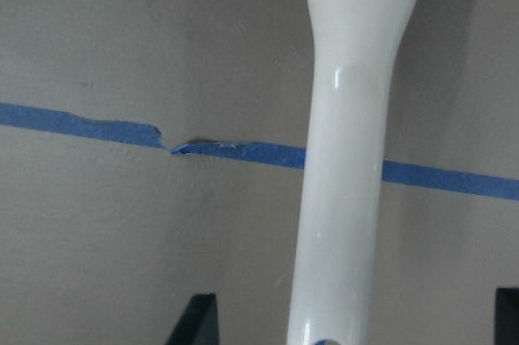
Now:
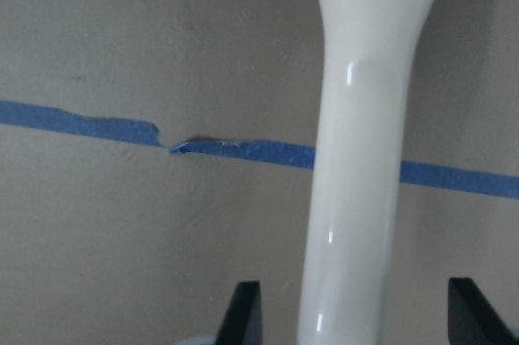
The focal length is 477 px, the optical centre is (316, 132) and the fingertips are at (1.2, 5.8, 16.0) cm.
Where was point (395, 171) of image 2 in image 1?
[378, 172]
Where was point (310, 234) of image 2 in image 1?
[301, 232]
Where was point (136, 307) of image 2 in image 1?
[136, 302]
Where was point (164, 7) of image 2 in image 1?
[168, 19]
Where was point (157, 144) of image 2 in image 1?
[159, 145]
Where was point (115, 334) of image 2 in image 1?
[116, 327]
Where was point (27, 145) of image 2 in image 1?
[36, 146]
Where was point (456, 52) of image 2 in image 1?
[437, 60]
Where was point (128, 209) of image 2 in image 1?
[131, 208]
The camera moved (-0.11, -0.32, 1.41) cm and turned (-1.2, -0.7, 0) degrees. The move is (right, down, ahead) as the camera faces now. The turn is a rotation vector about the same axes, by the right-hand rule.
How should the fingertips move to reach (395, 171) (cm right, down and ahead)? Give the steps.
Same point in image 1: (378, 172)
Lens distortion: small
With the camera's turn undone = (378, 172) rotated by (1.2, 0.7, 0) degrees = (384, 162)
Shift in x = 384 − 395 = -11 px
Pixels from centre = 384 − 316 = 68 px
Depth = (focal length × move right − pixels from centre × move ahead) / shift = (477 × (-0.11) − 68 × 1.41) / (-11) = (-52.47 − 95.88) / (-11) = -148.35 / (-11) = 13.5 cm
Right of the camera = (x − centre x) × depth / focal length = (395 − 316) × 13.5 / 477 = 2.2 cm
Down from the camera = (y − centre y) × depth / focal length = (171 − 132) × 13.5 / 477 = 1.1 cm
From the fingertips = (right, down, depth) − fingertips = (2.2, 1.1, 13.5) − (1.2, 5.8, 16.0) = (1.0, -4.7, -2.5) cm
Between the fingers? no
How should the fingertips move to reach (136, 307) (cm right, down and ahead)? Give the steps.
Same point in image 1: (136, 302)
Lens distortion: small
With the camera's turn undone = (136, 302) rotated by (1.2, 0.7, 0) degrees = (144, 290)
Shift in y = 290 − 307 = -17 px
Pixels from centre = 290 − 132 = 158 px
Depth = (focal length × move down − pixels from centre × move ahead) / shift = (477 × (-0.32) − 158 × 1.41) / (-17) = (-152.64 − 222.78) / (-17) = -375.42 / (-17) = 22.1 cm
Right of the camera = (x − centre x) × depth / focal length = (136 − 316) × 22.1 / 477 = -8.3 cm
Down from the camera = (y − centre y) × depth / focal length = (307 − 132) × 22.1 / 477 = 8.1 cm
From the fingertips = (right, down, depth) − fingertips = (-8.3, 8.1, 22.1) − (1.2, 5.8, 16.0) = (-9.5, 2.3, 6.1) cm
Between the fingers? no
